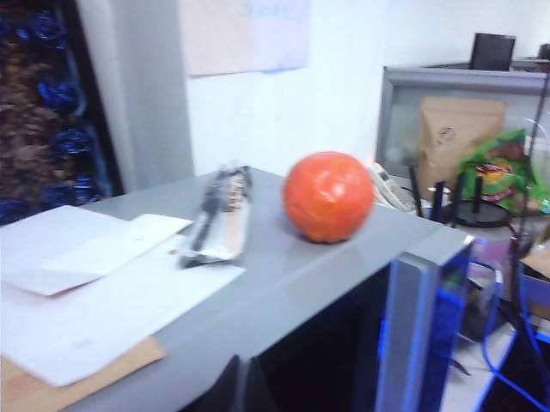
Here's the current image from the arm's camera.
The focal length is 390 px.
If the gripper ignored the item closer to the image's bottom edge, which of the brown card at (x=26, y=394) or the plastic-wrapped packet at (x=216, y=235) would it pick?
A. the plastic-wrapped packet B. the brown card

A

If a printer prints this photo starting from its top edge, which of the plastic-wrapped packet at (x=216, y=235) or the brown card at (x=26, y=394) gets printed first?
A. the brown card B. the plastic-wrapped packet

B

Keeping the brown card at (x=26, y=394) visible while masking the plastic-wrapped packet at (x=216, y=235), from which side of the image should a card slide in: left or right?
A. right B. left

A

